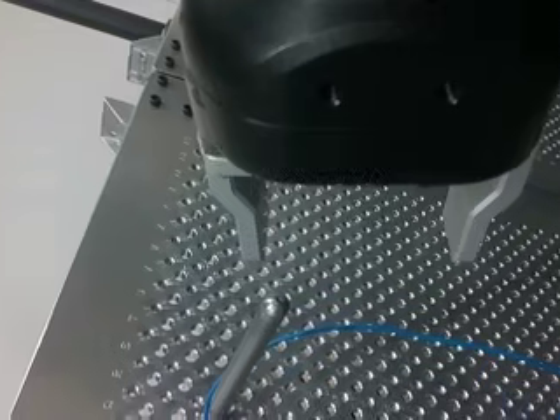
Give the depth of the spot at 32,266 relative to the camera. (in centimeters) 37.6
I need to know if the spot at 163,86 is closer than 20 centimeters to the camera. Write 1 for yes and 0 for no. 0
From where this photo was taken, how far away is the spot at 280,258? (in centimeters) 43.2
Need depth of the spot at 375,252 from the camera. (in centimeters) 46.5
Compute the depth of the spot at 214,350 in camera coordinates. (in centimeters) 36.9
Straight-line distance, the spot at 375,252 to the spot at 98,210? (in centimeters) 22.9
